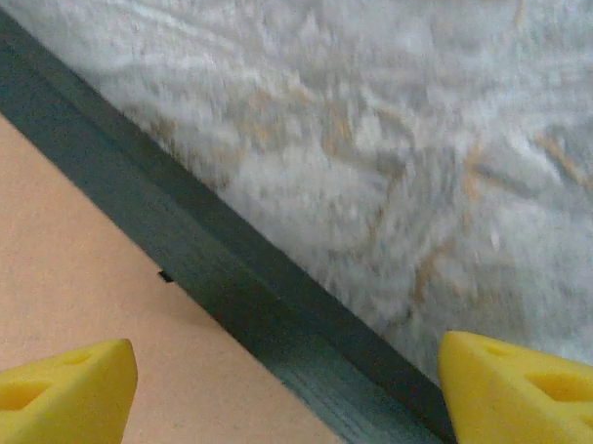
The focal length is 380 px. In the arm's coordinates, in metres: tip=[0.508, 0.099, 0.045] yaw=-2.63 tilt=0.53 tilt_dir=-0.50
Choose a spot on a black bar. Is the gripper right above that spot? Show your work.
Black bar: at (307, 339)
Going straight down, the gripper lands at: (292, 346)
Error right in the picture ≈ 0.004 m
Error up in the picture ≈ 0.003 m
Picture right, in the arm's axes = (cos(yaw), sin(yaw)) = (cos(-2.63), sin(-2.63)) = (-0.872, -0.490)
Picture up, in the arm's axes = (-sin(yaw), cos(yaw)) = (0.490, -0.872)
Move = error right × picture right + error up × picture up = 0.004 × (-0.872, -0.490) + 0.003 × (0.490, -0.872) = (-0.002, -0.005) m
Goal = tip + move = (0.508, 0.099) + (-0.002, -0.005) = (0.506, 0.094) m
Length of the move = √((-0.002)² + (-0.005)²) = 0.005 m
Lined up (within 0.02 m)? 0.005 < 0.02, so yes
